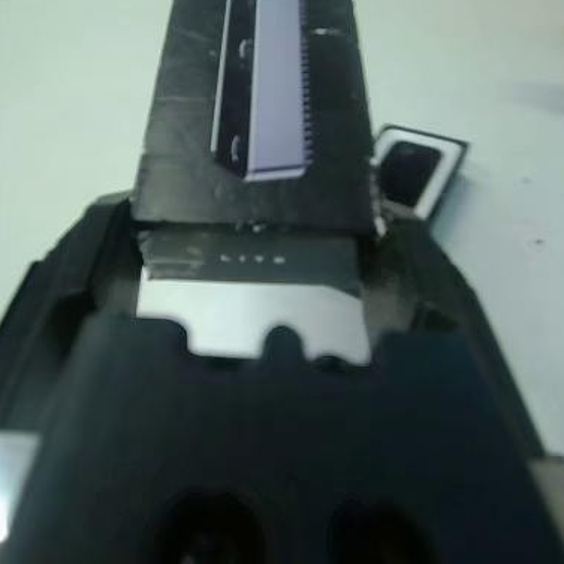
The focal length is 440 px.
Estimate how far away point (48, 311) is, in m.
0.071
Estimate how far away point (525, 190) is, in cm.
24.3
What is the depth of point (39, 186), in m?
0.314
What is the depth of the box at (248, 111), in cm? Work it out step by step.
Real size ≈ 5.4 cm
Opposite edges: (151, 110), (366, 113)
Size in pixels = √((366 − 151)² + (113 − 110)²) = 215 px
Depth = focal length × real size / size in pixels = 440 × 5.4 / 215 = 11.1 cm
